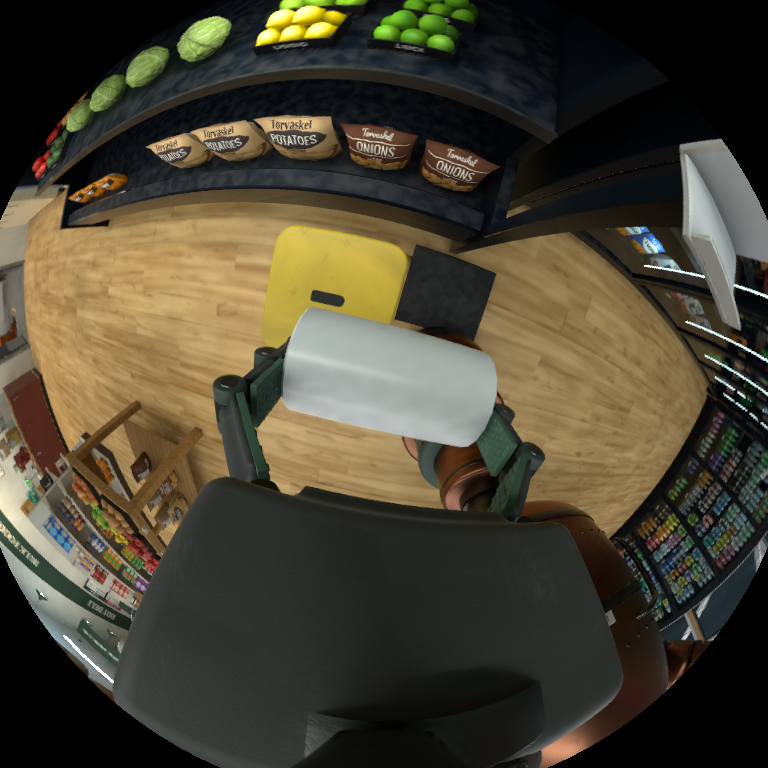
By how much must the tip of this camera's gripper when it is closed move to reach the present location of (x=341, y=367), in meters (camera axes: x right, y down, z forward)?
(-0.024, -0.005, -0.044)

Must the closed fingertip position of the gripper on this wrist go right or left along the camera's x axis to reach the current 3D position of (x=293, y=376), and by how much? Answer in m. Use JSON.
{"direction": "left", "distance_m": 0.050}

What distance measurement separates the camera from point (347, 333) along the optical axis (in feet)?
0.430

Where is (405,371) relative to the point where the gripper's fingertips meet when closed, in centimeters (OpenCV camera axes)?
(0.8, -0.3, -4.1)

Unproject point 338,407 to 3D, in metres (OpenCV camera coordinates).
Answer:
(-0.025, 0.013, 0.135)

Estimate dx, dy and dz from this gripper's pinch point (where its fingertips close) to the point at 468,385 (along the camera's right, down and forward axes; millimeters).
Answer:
(44, 4, -37)

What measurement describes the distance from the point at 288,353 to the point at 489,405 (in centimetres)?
11.4

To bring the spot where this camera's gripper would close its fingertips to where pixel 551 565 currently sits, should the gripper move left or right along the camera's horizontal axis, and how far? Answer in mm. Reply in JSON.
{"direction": "right", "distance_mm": 34}

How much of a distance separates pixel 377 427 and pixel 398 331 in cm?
5.7

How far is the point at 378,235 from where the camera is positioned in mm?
965

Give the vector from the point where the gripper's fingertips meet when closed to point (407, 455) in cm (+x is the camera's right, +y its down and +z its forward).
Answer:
(13.7, 42.9, 128.3)

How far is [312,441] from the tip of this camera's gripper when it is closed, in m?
1.359

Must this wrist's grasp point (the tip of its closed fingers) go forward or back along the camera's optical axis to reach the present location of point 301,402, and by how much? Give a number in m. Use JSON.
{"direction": "back", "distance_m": 0.036}

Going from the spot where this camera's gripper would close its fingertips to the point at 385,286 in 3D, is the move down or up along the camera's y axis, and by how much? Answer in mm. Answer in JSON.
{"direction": "up", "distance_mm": 185}

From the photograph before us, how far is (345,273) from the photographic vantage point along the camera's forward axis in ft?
1.474

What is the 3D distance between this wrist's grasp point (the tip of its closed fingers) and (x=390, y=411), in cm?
4.1

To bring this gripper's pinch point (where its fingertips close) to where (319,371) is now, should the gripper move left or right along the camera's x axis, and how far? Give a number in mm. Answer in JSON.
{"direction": "left", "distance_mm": 36}

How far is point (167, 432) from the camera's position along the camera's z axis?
1442 mm

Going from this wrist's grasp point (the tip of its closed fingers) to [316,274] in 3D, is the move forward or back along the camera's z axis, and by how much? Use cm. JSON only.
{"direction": "forward", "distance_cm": 27.8}

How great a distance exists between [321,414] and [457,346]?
9.2 centimetres
